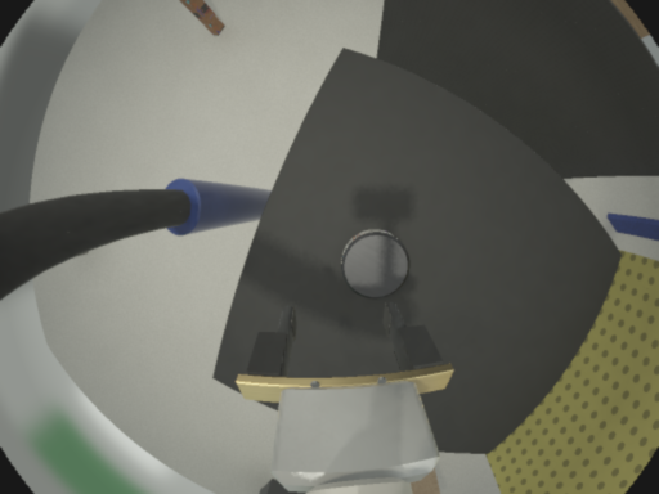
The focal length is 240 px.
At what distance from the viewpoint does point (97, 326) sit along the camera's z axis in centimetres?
148.4

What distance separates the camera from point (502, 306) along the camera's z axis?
30.8cm

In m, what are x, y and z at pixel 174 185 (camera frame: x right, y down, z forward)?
(-0.238, -0.094, 0.306)

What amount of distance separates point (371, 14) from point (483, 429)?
178.0cm

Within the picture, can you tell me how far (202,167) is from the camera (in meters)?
1.104

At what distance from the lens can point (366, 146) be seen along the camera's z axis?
291 millimetres

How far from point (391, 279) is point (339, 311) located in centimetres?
9.7

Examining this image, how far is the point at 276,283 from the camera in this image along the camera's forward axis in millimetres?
336

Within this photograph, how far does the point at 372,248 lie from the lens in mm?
279

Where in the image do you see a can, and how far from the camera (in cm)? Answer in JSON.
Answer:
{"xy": [375, 264], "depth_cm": 28.2}

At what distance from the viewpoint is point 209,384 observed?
4.506ft

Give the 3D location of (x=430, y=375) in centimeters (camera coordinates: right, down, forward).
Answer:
(5.4, 6.9, 10.8)

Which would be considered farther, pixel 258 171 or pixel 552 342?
pixel 258 171

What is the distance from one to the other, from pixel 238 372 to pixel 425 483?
173.5 cm

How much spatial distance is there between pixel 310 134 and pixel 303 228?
0.128m

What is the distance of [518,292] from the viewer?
0.302m

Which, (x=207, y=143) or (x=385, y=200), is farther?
(x=207, y=143)

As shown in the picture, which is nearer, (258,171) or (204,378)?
(258,171)
